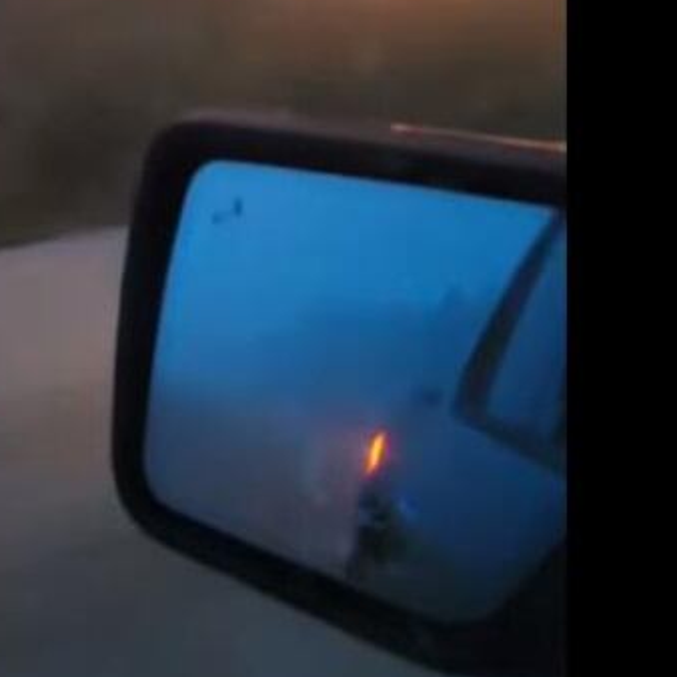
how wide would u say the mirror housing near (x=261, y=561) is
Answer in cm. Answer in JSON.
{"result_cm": 22.0}
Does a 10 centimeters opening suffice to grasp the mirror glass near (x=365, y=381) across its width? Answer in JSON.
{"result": false}
